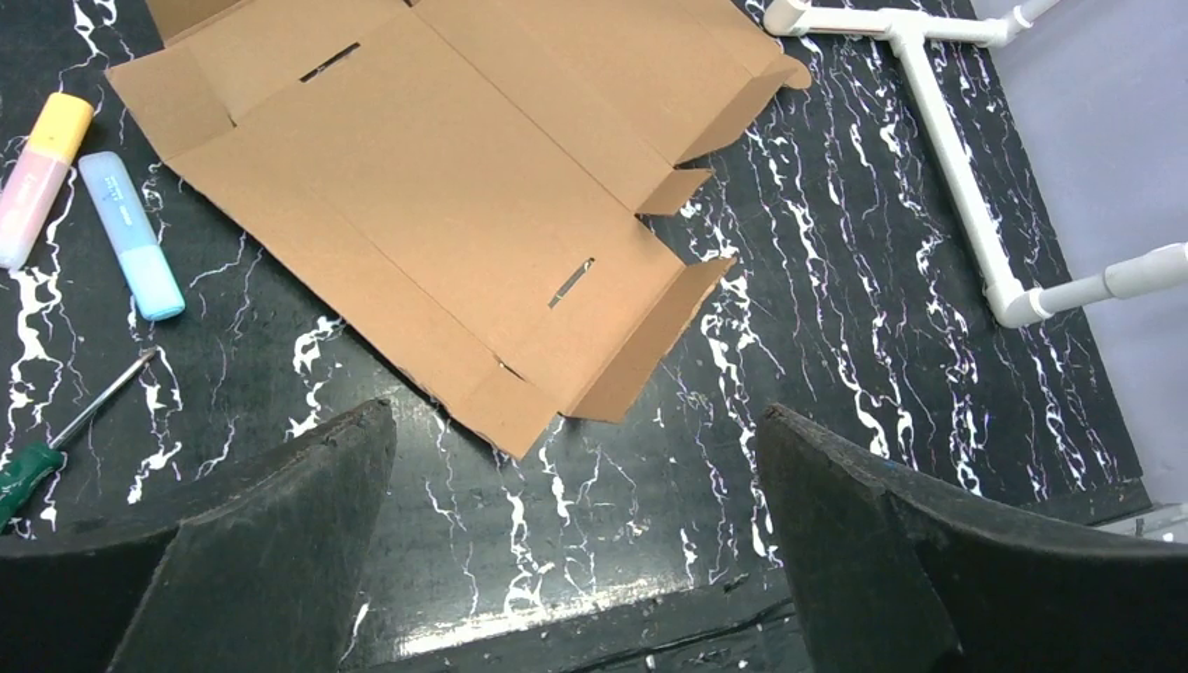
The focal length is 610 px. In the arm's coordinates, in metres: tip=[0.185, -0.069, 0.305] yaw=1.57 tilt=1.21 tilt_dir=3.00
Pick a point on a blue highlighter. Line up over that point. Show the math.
Blue highlighter: at (130, 239)
Where the gripper would land: (424, 490)
Error right in the image ≈ -0.195 m
Error up in the image ≈ 0.146 m
Image right, in the arm's axes = (cos(yaw), sin(yaw)) = (cos(1.57), sin(1.57)) = (0.001, 1.000)
Image up, in the arm's axes = (-sin(yaw), cos(yaw)) = (-1.000, 0.001)
Move = error right · image right + error up · image up = -0.195 · (0.001, 1.000) + 0.146 · (-1.000, 0.001) = (-0.146, -0.195) m
Goal = tip + move = (0.185, -0.069) + (-0.146, -0.195) = (0.039, -0.264) m
Distance to move = √((-0.146)² + (-0.195)²) = 0.244 m
Lined up before the move (within 0.02 m)? 0.244 ≥ 0.02, so no
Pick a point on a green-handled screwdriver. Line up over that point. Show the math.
Green-handled screwdriver: at (72, 428)
Where the gripper would land: (424, 490)
Error right in the image ≈ -0.205 m
Error up in the image ≈ 0.029 m
Image right, in the arm's axes = (cos(yaw), sin(yaw)) = (cos(1.57), sin(1.57)) = (0.001, 1.000)
Image up, in the arm's axes = (-sin(yaw), cos(yaw)) = (-1.000, 0.001)
Move = error right · image right + error up · image up = -0.205 · (0.001, 1.000) + 0.029 · (-1.000, 0.001) = (-0.029, -0.205) m
Goal = tip + move = (0.185, -0.069) + (-0.029, -0.205) = (0.156, -0.274) m
Distance to move = √((-0.029)² + (-0.205)²) = 0.207 m
Lined up before the move (within 0.02 m)? 0.207 ≥ 0.02, so no
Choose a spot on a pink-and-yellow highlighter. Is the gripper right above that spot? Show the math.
Pink-and-yellow highlighter: at (34, 174)
Where the gripper would land: (424, 490)
Error right in the image ≈ -0.253 m
Error up in the image ≈ 0.181 m
Image right, in the arm's axes = (cos(yaw), sin(yaw)) = (cos(1.57), sin(1.57)) = (0.001, 1.000)
Image up, in the arm's axes = (-sin(yaw), cos(yaw)) = (-1.000, 0.001)
Move = error right · image right + error up · image up = -0.253 · (0.001, 1.000) + 0.181 · (-1.000, 0.001) = (-0.181, -0.253) m
Goal = tip + move = (0.185, -0.069) + (-0.181, -0.253) = (0.004, -0.322) m
Distance to move = √((-0.181)² + (-0.253)²) = 0.311 m
Lined up (within 0.02 m)? 0.311 ≥ 0.02, so no
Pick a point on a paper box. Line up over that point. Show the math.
Paper box: at (422, 196)
Where the gripper would land: (424, 490)
Error right in the image ≈ -0.020 m
Error up in the image ≈ 0.220 m
Image right, in the arm's axes = (cos(yaw), sin(yaw)) = (cos(1.57), sin(1.57)) = (0.001, 1.000)
Image up, in the arm's axes = (-sin(yaw), cos(yaw)) = (-1.000, 0.001)
Move = error right · image right + error up · image up = -0.020 · (0.001, 1.000) + 0.220 · (-1.000, 0.001) = (-0.220, -0.020) m
Goal = tip + move = (0.185, -0.069) + (-0.220, -0.020) = (-0.035, -0.089) m
Distance to move = √((-0.220)² + (-0.020)²) = 0.221 m
Lined up before the move (within 0.02 m)? 0.221 ≥ 0.02, so no
